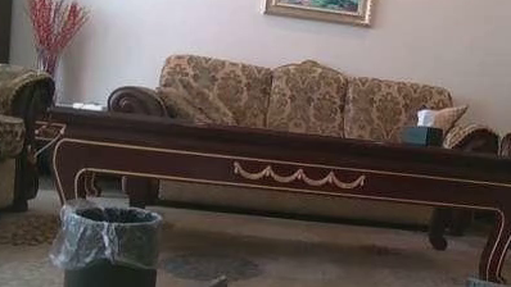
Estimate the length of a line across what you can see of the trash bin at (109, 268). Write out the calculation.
Actual size ≈ 23.1 cm
Edges: (56, 264), (156, 272)
Apparent size = √((156 − 56)² + (272 − 264)²) = 100 px
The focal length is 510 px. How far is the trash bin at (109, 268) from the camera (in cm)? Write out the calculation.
Distance from the camera = focal length × actual size ÷ apparent size = 510 × 23.1 ÷ 100 = 117.8 cm
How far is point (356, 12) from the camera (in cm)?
379.3
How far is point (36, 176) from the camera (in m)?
2.420
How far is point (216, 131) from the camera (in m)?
1.658
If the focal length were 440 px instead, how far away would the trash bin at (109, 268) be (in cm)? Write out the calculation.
Distance from the camera = focal length × actual size ÷ apparent size = 440 × 23.1 ÷ 100 = 101.6 cm
